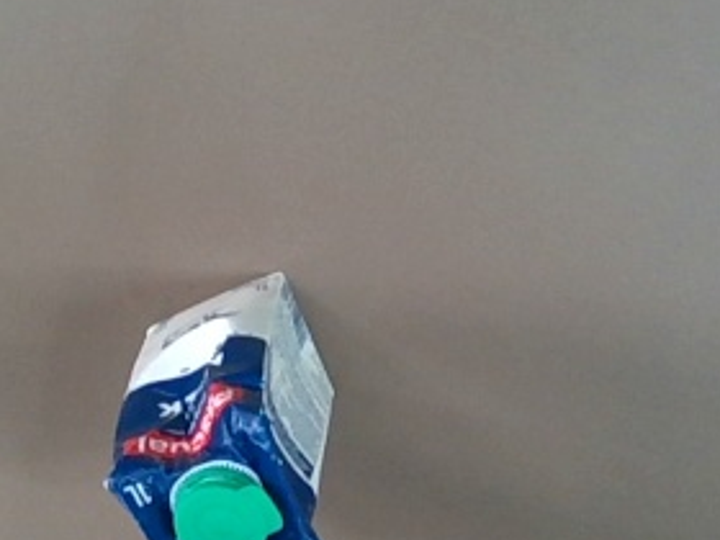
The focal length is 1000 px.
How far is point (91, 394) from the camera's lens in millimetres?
499

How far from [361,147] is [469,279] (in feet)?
0.275

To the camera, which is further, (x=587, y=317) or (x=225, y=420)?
(x=587, y=317)

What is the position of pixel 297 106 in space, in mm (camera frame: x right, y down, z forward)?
(-30, -75, 473)

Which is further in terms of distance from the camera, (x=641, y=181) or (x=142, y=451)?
(x=641, y=181)

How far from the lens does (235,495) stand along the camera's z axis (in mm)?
304

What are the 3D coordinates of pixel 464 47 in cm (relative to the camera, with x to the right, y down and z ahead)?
(4.6, -10.0, 47.3)

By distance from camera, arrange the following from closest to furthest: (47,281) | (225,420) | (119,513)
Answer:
(225,420) → (47,281) → (119,513)

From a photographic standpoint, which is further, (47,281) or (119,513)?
(119,513)

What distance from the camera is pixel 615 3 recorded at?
0.475 m

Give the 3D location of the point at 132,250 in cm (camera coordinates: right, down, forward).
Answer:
(-11.2, -0.9, 48.2)

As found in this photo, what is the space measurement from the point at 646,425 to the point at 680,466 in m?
0.031

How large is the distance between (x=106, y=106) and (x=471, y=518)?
0.283 meters

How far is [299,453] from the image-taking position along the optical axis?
39.8 centimetres

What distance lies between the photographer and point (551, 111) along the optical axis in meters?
0.484

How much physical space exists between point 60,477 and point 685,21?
37.6cm

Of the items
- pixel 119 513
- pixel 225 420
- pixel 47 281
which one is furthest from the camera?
pixel 119 513

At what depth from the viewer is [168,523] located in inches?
12.38

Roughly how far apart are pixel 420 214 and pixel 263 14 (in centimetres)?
11.8

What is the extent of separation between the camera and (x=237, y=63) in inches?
18.34

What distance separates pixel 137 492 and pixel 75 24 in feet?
0.785

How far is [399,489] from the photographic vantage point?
0.525 m

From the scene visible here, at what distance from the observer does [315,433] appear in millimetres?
438
